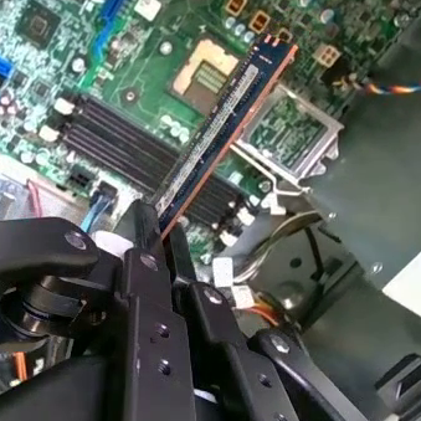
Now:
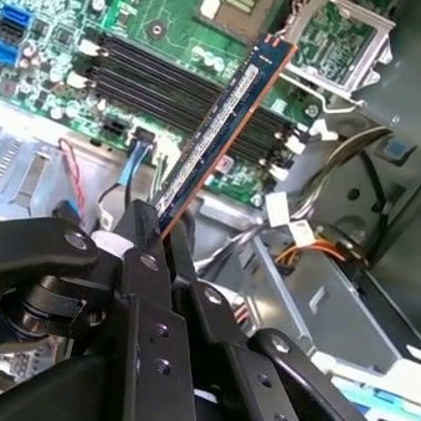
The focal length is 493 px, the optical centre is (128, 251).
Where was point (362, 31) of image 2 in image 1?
[315, 124]
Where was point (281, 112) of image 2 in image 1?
[237, 183]
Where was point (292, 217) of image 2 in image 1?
[235, 281]
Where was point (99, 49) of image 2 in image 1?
[74, 107]
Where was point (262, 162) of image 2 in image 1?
[215, 226]
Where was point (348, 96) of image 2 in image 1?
[296, 182]
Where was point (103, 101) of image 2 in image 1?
[72, 153]
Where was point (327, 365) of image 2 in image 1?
out of view
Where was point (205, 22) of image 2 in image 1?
[175, 96]
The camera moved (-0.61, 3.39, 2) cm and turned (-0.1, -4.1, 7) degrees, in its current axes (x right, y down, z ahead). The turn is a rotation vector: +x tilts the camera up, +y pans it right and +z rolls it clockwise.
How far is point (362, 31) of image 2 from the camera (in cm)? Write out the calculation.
Same point in image 1: (315, 124)
Lens distortion: small
Corrected for the turn = (315, 124) rotated by (0.1, 4.1, -7) degrees = (339, 95)
Parallax in y = 95 - 31 = 64 px
Pixels from centre = 95 - 251 = -156 px
Depth = (focal length * move down - pixels from centre * move ahead) / parallax = (493 * 3.39 - (-156) * 2) / 64 = (1671.27 - (-312)) / 64 = 1983.27 / 64 = 31.0 cm
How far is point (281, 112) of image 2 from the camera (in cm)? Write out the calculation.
Same point in image 1: (237, 183)
Lens distortion: small
Corrected for the turn = (237, 183) rotated by (0.1, 4.1, -7) degrees = (265, 166)
Parallax in y = 166 - 112 = 54 px
Pixels from centre = 166 - 251 = -85 px
Depth = (focal length * move down - pixels from centre * move ahead) / parallax = (493 * 3.39 - (-85) * 2) / 54 = (1671.27 - (-170)) / 54 = 1841.27 / 54 = 34.1 cm
